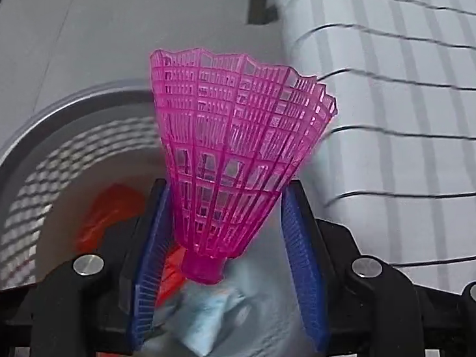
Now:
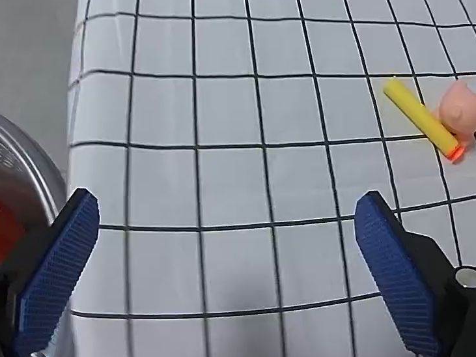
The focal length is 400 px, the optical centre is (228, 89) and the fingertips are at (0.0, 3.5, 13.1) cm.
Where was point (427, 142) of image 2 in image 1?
out of view
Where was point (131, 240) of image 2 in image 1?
[398, 204]
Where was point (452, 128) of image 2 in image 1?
out of view
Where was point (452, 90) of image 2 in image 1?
out of view
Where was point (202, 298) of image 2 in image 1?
[444, 248]
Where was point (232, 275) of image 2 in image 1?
[460, 231]
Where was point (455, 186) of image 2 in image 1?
out of view
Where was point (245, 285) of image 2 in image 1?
[468, 238]
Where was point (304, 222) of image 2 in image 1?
out of view
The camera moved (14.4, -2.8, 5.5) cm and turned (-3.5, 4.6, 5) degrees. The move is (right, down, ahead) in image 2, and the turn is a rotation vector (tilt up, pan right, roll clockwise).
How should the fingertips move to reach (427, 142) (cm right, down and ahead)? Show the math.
Match in image 1: out of view, so can't triangulate
Depth ~ 24.0 cm
Right of the camera ~ 13.2 cm
Down from the camera ~ 3.5 cm
From the fingertips = (right, down, depth) - fingertips = (13.2, 3.5, 24.0) - (0.0, 3.5, 13.1) = (13.2, 0.0, 10.9) cm
Between the fingers? no
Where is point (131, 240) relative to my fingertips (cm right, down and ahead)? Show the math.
Match in image 1: (398, 204)
Lens distortion: too large to triangulate
Depth ~ 19.5 cm
Right of the camera ~ -5.1 cm
Down from the camera ~ 7.9 cm
From the fingertips = (right, down, depth) - fingertips = (-5.1, 7.9, 19.5) - (0.0, 3.5, 13.1) = (-5.1, 4.4, 6.4) cm
Between the fingers? no
